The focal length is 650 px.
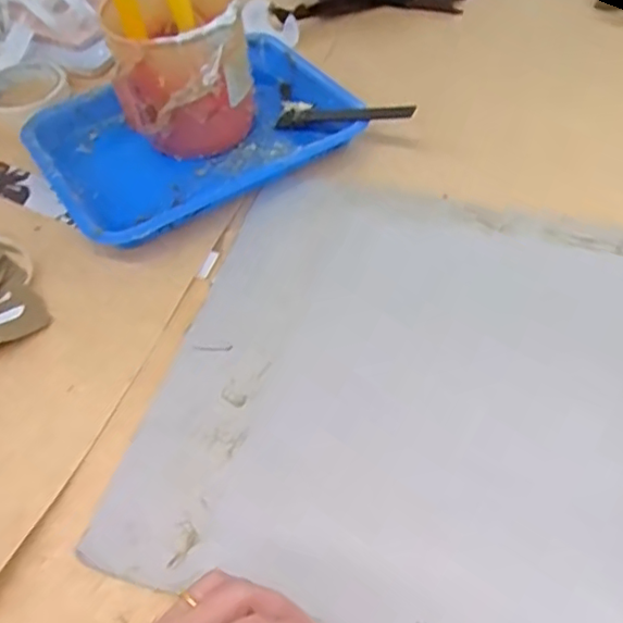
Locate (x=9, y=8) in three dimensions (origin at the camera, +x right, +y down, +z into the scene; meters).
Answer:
(-0.336, -0.337, 0.720)

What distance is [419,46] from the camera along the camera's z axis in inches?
28.25

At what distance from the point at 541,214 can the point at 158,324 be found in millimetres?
327

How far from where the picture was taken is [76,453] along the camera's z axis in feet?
1.396

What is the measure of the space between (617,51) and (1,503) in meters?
0.701

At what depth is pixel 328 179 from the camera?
0.576 metres

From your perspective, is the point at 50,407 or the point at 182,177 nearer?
the point at 50,407

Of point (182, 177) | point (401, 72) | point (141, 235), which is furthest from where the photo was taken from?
point (401, 72)

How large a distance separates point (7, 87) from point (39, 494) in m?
0.479

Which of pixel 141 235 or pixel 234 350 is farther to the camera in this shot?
pixel 141 235

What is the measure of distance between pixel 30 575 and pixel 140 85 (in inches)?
14.98

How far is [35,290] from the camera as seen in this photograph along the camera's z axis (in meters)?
0.514

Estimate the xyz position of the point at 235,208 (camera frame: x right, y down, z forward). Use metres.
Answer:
(-0.066, -0.090, 0.564)

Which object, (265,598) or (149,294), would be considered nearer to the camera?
(265,598)

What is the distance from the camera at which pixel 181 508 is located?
1.300 ft

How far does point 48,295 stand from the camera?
512 mm

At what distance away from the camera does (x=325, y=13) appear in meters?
0.730

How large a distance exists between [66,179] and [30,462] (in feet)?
0.881

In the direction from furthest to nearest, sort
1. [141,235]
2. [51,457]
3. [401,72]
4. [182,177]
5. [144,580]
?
[401,72] > [182,177] > [141,235] > [51,457] > [144,580]

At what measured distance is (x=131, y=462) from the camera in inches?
16.52

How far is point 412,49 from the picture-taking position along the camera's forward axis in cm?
71.5

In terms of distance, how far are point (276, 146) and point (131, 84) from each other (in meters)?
0.145

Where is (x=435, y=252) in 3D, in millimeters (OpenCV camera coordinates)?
(98, -47, 512)
